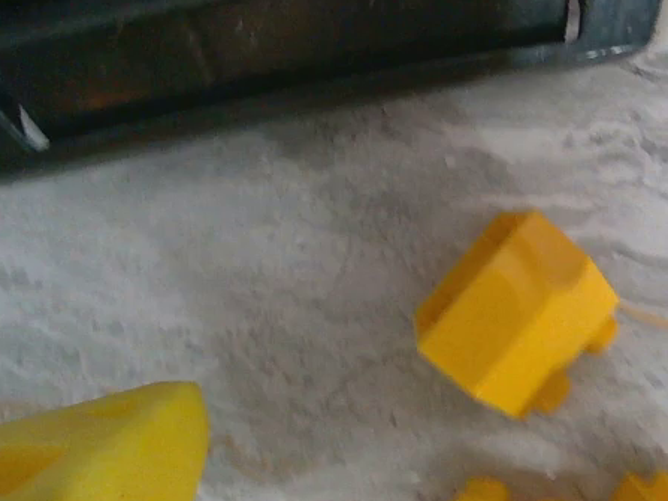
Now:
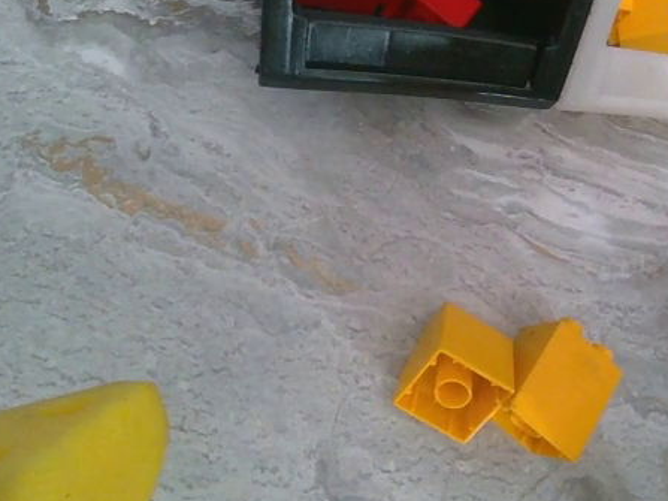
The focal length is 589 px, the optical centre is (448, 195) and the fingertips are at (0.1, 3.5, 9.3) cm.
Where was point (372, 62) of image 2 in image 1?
[185, 84]
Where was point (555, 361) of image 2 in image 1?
out of view
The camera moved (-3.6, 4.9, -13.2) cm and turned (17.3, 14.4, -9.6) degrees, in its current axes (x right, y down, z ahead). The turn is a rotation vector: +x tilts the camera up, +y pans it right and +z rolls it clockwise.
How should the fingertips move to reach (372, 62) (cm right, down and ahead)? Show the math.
In image 1: (185, 84)
Lens distortion: small
Corrected for the turn = (185, 84) rotated by (-17.3, -14.4, 9.6) degrees = (1, 199)
Shift in x = 1 − 372 = -371 px
Pixels from centre = 1 − 448 = -447 px
Depth = (focal length × move right − pixels from centre × move ahead) / shift = (589 × (-3.6) − (-447) × (-13.2)) / (-371) = (-2120.4 − 5900.4) / (-371) = -8020.8 / (-371) = 21.6 cm
Right of the camera = (x − centre x) × depth / focal length = (372 − 448) × 21.6 / 589 = -2.8 cm
Down from the camera = (y − centre y) × depth / focal length = (62 − 195) × 21.6 / 589 = -4.9 cm
From the fingertips = (right, down, depth) − fingertips = (-2.8, -4.9, 21.6) − (0.1, 3.5, 9.3) = (-2.9, -8.4, 12.3) cm
Between the fingers? no
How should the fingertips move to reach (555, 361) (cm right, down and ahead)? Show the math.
In image 1: out of view, so can't triangulate
Depth by eye ≈ 21.0 cm
Right of the camera = (x − centre x) × depth / focal length = (555 − 448) × 21.0 / 589 = 3.8 cm
Down from the camera = (y − centre y) × depth / focal length = (361 − 195) × 21.0 / 589 = 5.9 cm
From the fingertips = (right, down, depth) − fingertips = (3.8, 5.9, 21.0) − (0.1, 3.5, 9.3) = (3.7, 2.4, 11.7) cm
Between the fingers? no
